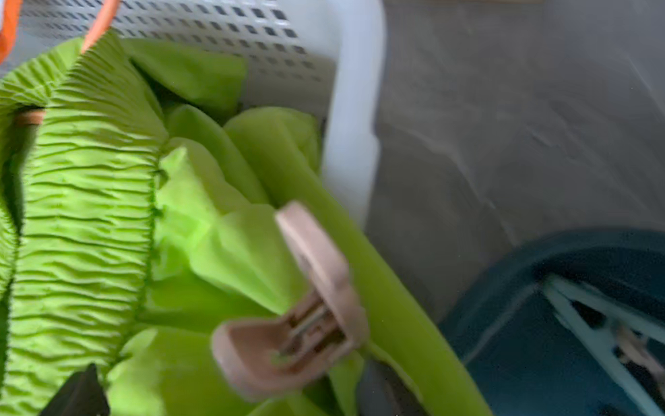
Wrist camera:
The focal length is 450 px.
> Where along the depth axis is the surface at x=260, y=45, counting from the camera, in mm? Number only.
197
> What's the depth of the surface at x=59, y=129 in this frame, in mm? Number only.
126
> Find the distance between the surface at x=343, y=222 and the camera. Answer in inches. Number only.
5.7
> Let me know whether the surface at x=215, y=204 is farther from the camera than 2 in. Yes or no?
Yes.
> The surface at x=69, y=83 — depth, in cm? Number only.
12.9
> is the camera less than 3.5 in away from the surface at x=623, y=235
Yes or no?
No.
